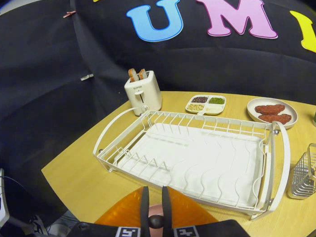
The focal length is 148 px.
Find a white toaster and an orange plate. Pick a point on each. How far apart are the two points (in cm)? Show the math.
White toaster: pixel (143, 91), depth ≈ 52.7 cm
Orange plate: pixel (117, 214), depth ≈ 8.5 cm
Gap across the image ≈ 23.2 cm
Depth gap = 52.7 - 8.5 = 44.2 cm
Total distance = √(gap across the image² + depth gap²) = √(23.2² + 44.2²) = 49.9 cm
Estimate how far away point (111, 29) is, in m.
0.659
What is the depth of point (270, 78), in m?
0.496
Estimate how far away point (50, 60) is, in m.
0.630
